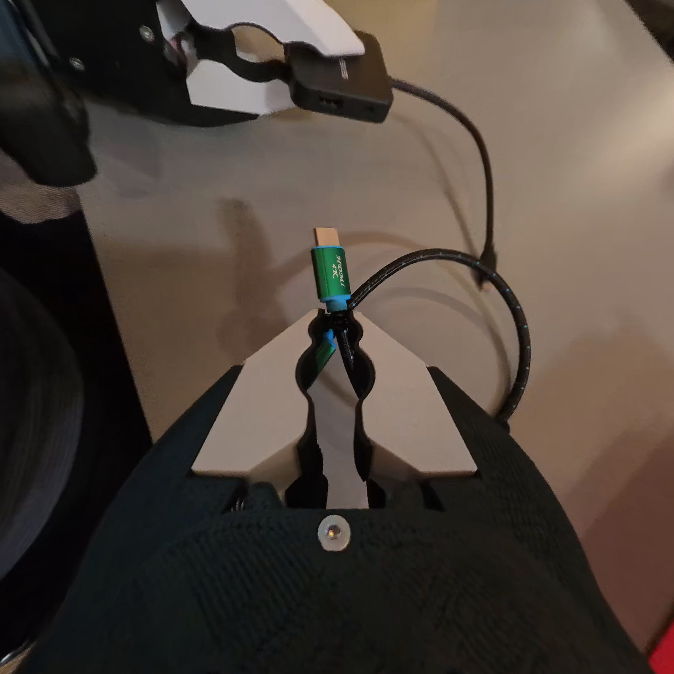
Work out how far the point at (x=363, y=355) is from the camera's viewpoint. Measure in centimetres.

approx. 10.1 centimetres

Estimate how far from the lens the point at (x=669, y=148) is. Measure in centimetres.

approx. 27.5 centimetres

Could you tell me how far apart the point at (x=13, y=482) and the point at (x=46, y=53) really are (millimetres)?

approx. 266 millimetres

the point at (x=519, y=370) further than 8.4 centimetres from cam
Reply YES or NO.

YES

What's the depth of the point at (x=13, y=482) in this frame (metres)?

approx. 0.201 metres

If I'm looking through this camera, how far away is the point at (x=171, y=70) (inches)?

approx. 6.2 inches

